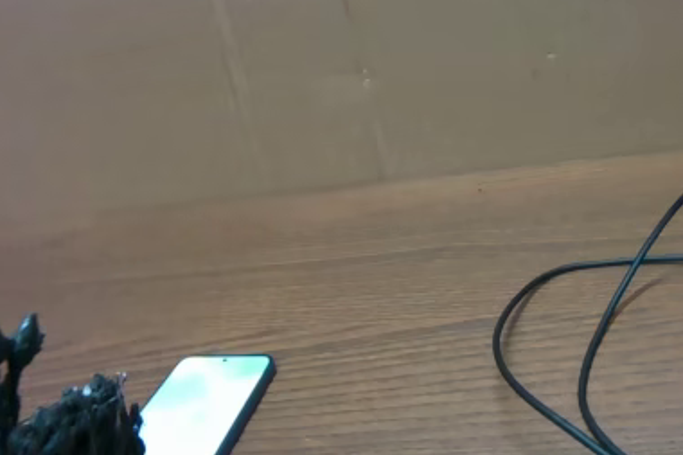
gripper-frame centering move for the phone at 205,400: left by 6 in, down by 8 in
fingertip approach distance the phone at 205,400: 8 in
